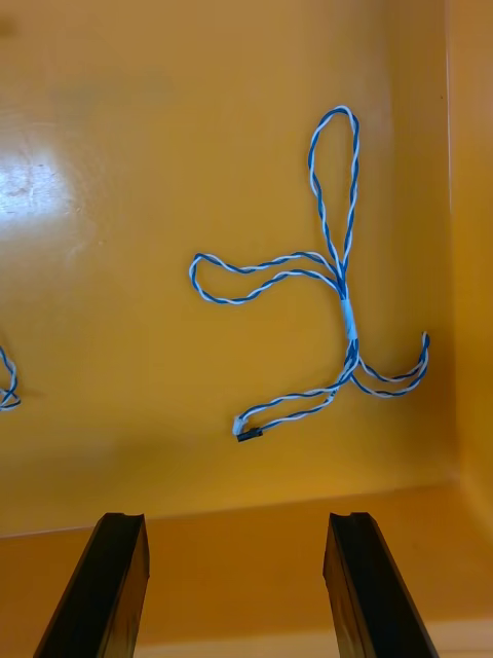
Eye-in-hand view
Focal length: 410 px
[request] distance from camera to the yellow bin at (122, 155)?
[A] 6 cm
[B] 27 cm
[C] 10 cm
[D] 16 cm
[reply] D
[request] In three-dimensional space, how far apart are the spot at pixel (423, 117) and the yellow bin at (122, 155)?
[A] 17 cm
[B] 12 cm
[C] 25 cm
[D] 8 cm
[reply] B
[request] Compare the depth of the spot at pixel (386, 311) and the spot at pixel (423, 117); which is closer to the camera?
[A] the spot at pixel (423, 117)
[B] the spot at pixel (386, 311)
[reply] A
